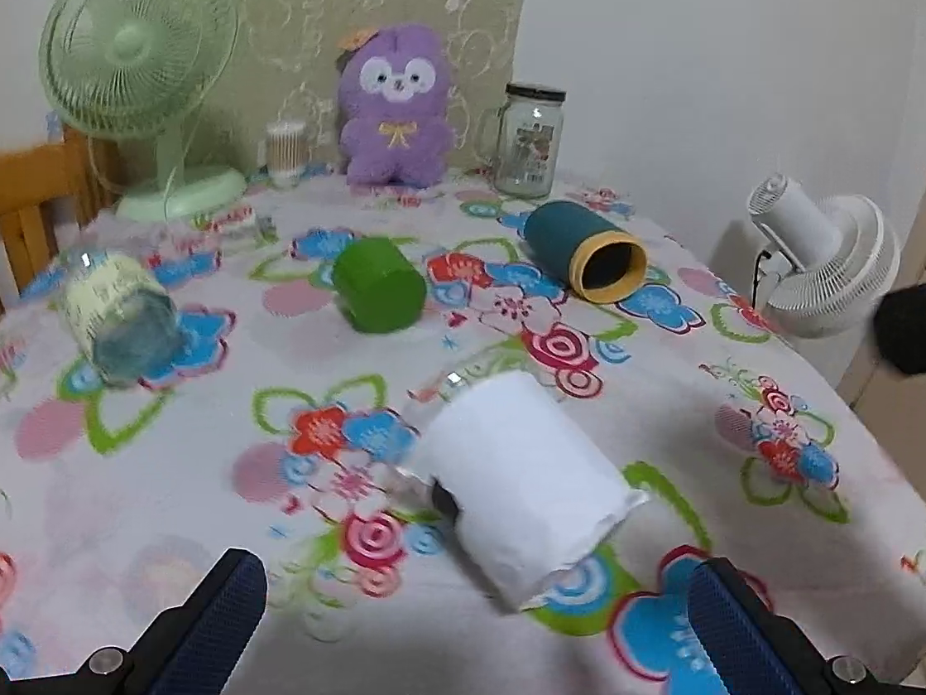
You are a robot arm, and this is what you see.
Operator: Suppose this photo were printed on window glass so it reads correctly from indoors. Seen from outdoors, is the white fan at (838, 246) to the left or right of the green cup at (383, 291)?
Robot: left
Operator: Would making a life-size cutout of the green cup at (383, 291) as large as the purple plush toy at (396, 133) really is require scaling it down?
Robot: no
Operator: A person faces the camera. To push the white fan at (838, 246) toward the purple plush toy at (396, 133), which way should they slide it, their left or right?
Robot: right
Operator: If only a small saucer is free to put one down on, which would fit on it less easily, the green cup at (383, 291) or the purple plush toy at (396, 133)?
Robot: the purple plush toy
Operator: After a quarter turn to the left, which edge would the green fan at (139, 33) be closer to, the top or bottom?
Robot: bottom
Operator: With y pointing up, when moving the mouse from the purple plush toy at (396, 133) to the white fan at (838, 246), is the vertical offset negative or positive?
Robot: negative
